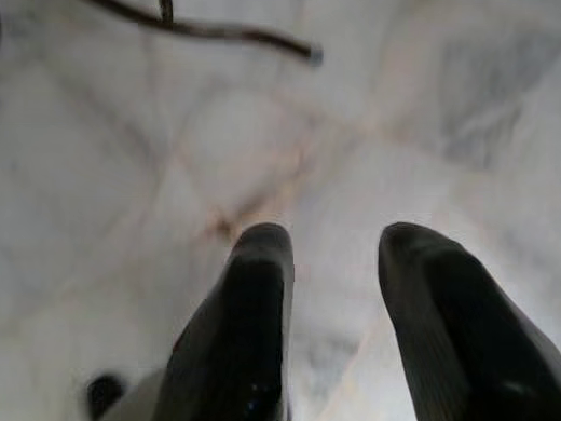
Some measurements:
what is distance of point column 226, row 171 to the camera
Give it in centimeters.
Roughly 68.7 cm.
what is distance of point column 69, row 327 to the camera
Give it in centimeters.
Roughly 68.1 cm.
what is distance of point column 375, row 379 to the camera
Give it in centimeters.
Roughly 62.6 cm.
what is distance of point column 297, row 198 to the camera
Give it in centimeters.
Roughly 67.2 cm.
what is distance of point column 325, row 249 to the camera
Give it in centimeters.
Roughly 65.9 cm.
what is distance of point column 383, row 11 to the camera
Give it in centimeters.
Roughly 74.9 cm.
